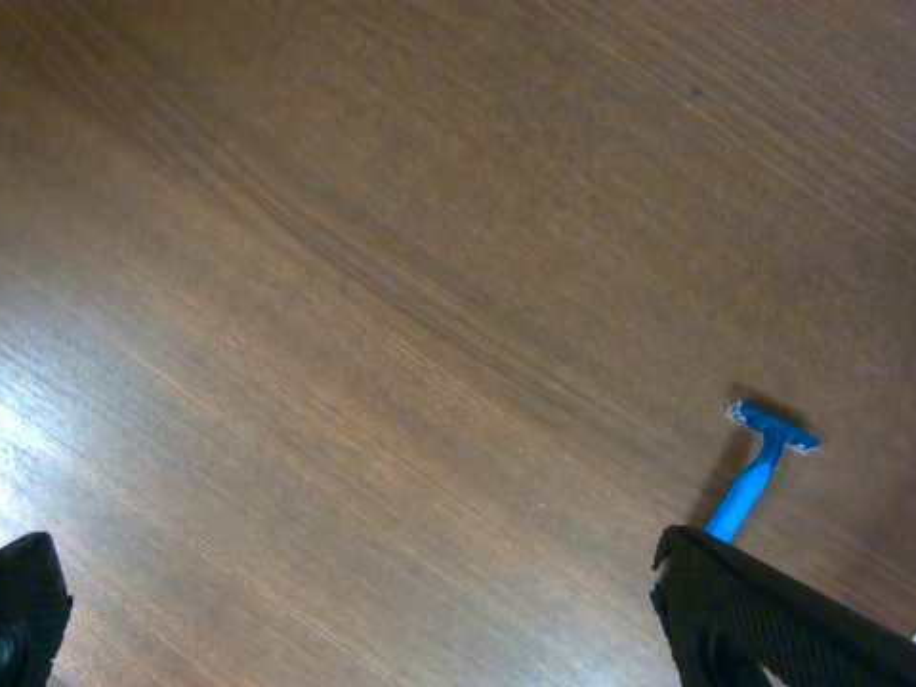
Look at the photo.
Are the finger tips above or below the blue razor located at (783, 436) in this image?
below
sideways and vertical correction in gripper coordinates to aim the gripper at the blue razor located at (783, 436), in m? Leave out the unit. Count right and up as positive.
[0.208, -0.104]
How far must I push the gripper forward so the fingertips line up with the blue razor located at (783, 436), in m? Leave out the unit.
0.186
